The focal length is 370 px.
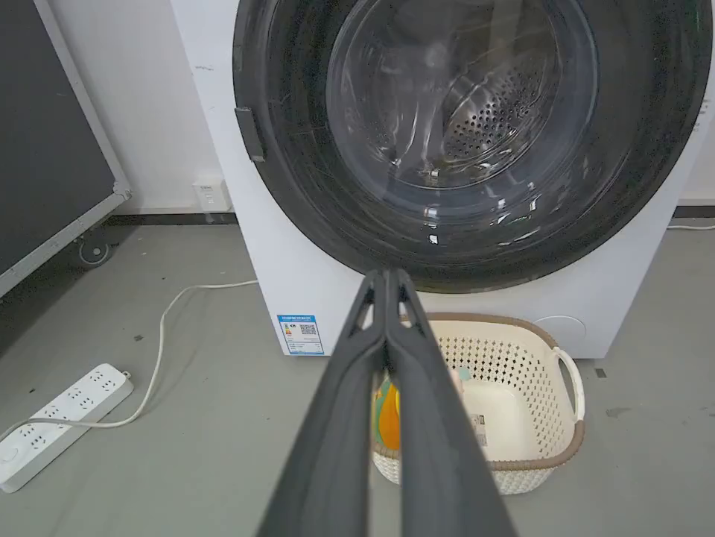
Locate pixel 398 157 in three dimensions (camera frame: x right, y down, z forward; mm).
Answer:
(56, -152, 494)

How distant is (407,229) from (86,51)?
3.421 feet

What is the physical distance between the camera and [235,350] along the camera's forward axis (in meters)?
0.806

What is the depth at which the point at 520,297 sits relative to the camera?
0.557m

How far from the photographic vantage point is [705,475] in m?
0.477

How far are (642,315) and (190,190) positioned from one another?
1.284 meters

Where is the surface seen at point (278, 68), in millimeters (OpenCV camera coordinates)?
(-84, -213, 391)

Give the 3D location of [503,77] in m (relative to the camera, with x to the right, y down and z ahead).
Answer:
(0.176, -0.234, 0.420)

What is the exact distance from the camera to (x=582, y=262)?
0.500m

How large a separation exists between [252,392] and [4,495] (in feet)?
1.373

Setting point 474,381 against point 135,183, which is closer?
point 474,381

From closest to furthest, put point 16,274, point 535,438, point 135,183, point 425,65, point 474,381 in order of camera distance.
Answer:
point 425,65 < point 535,438 < point 474,381 < point 16,274 < point 135,183

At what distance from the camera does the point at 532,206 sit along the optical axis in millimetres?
443

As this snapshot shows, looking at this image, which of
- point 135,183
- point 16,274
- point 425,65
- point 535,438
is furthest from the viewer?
point 135,183

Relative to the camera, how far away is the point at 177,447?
649 mm

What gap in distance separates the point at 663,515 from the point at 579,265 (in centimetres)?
36.6

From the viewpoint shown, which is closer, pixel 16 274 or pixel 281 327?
pixel 281 327

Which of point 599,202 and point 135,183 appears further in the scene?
point 135,183

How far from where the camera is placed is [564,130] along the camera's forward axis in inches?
16.41

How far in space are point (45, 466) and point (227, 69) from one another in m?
0.726

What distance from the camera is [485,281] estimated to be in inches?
19.27

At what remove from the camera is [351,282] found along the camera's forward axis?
0.585 metres

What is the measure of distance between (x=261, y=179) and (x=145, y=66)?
2.576 feet
